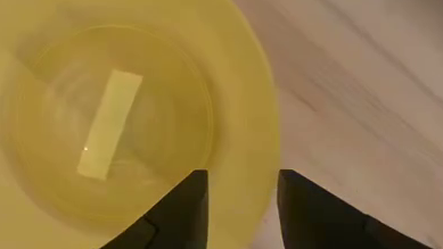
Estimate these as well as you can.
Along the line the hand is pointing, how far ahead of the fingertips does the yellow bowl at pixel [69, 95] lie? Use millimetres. Still 51 mm.
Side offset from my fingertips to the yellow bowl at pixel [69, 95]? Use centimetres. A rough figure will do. Probably 7 cm to the left.
